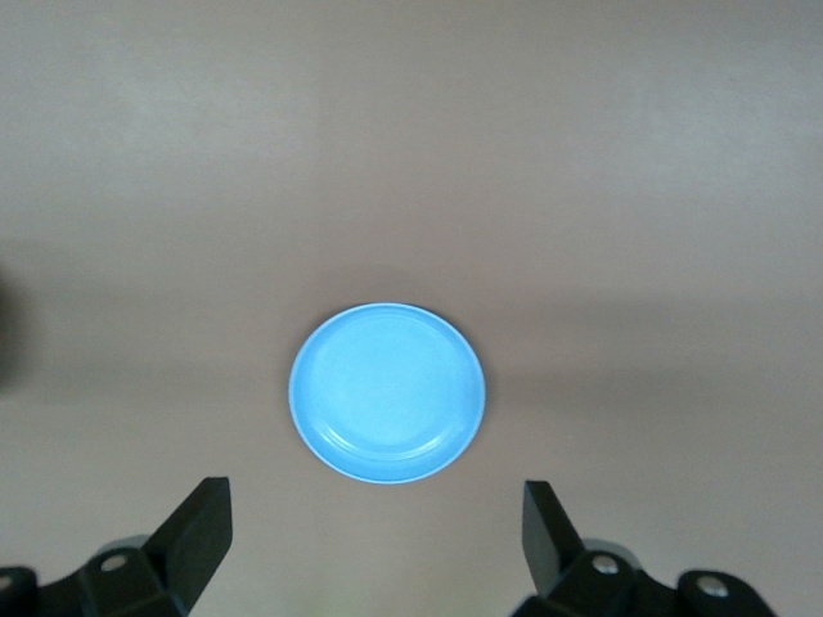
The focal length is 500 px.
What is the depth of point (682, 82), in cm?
45.9
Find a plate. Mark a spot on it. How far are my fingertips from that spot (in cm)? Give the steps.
Where the fingertips would meet: at (381, 491), depth ≈ 16.4 cm
Plate: at (387, 386), depth ≈ 52.5 cm
Forward = object depth - fingertip depth = 52.5 - 16.4 = 36.1 cm
Right of the fingertips ≈ -1.8 cm
Down from the fingertips ≈ 2.0 cm
Total distance = √(forward² + right² + down²) = √(36.1² + (-1.8)² + 2.0²) = 36.2 cm
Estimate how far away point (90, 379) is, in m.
0.527
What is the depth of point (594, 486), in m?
0.560
